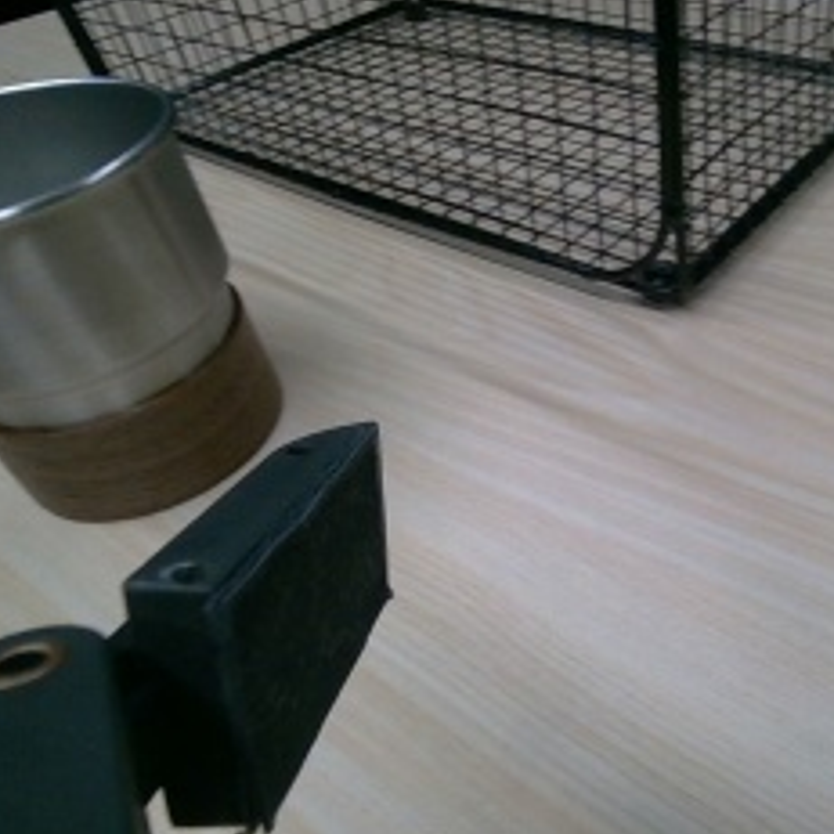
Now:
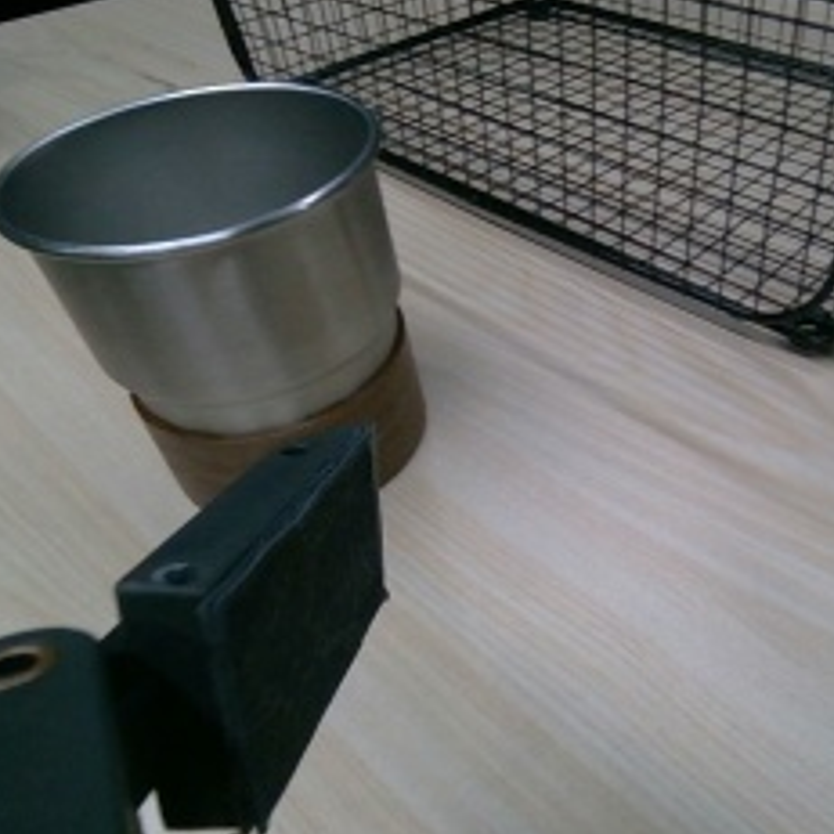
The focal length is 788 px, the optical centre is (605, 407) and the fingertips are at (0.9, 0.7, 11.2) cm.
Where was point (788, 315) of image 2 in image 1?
[633, 270]
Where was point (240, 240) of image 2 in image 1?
[27, 217]
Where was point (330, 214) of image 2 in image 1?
[125, 189]
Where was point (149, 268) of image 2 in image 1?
out of view
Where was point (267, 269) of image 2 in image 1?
[66, 247]
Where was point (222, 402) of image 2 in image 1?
[45, 392]
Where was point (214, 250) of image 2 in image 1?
[2, 230]
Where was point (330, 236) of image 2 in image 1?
[131, 211]
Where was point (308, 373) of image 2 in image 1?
[133, 354]
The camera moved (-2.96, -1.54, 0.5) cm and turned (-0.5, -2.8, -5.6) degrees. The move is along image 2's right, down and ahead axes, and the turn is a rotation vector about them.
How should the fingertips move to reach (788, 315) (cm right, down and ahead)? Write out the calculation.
Same point in image 1: (633, 270)
Lens distortion: small
Corrected for the turn = (633, 270) rotated by (0.5, 2.8, 5.6) degrees = (685, 268)
Disparity in x = 685 - 788 = -103 px
Pixels from centre = 685 - 605 = 80 px
Depth = (focal length · move right - pixels from centre · move ahead) / disparity = (788 · (-2.96) - 80 · 0.5) / (-103) = (-2332.48 - 40) / (-103) = -2372.48 / (-103) = 23.0 cm
Right of the camera = (x - centre x) · depth / focal length = (788 - 605) · 23.0 / 788 = 5.3 cm
Down from the camera = (y - centre y) · depth / focal length = (315 - 407) · 23.0 / 788 = -2.7 cm
From the fingertips = (right, down, depth) - fingertips = (5.3, -2.7, 23.0) - (0.9, 0.7, 11.2) = (4.4, -3.4, 11.8) cm
Would the fingertips close on that exact spot? no
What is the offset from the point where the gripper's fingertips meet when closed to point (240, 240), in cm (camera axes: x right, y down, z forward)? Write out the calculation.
Same point in image 1: (27, 217)
Lens distortion: small
Corrected for the turn = (27, 217) rotated by (0.5, 2.8, 5.6) degrees = (104, 164)
Disparity in x = 104 - 240 = -136 px
Pixels from centre = 104 - 605 = -501 px
Depth = (focal length · move right - pixels from centre · move ahead) / disparity = (788 · (-2.96) - (-501) · 0.5) / (-136) = (-2332.48 - (-250.5)) / (-136) = -2081.98 / (-136) = 15.3 cm
Right of the camera = (x - centre x) · depth / focal length = (240 - 605) · 15.3 / 788 = -7.1 cm
Down from the camera = (y - centre y) · depth / focal length = (240 - 407) · 15.3 / 788 = -3.2 cm
From the fingertips = (right, down, depth) - fingertips = (-7.1, -3.2, 15.3) - (0.9, 0.7, 11.2) = (-8.0, -3.9, 4.1) cm
Would the fingertips close on that exact spot? no
